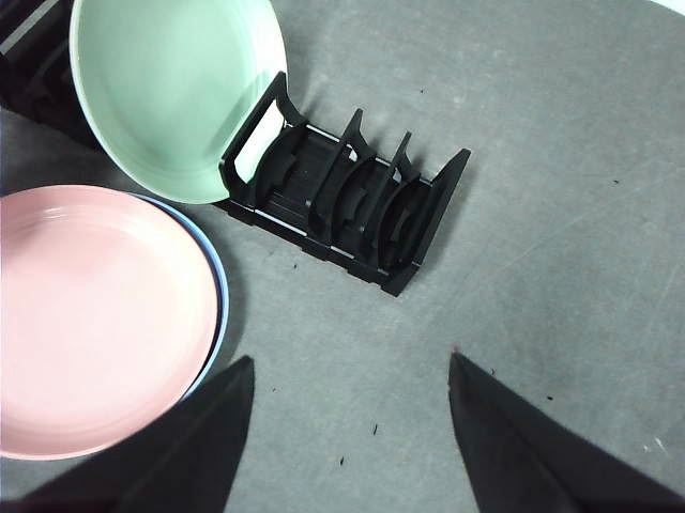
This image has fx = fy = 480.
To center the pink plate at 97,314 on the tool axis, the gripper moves 201 mm left and 111 mm down.
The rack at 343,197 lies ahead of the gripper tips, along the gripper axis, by 322 mm.
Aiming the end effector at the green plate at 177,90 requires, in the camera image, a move up.
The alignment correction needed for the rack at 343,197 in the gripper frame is 8 mm left and 37 mm down.
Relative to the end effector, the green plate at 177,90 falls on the left.
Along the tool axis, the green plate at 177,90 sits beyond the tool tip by 308 mm.
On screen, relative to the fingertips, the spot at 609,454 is lower.
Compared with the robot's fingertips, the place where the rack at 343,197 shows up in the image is higher.
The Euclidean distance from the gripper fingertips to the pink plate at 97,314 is 330 mm.
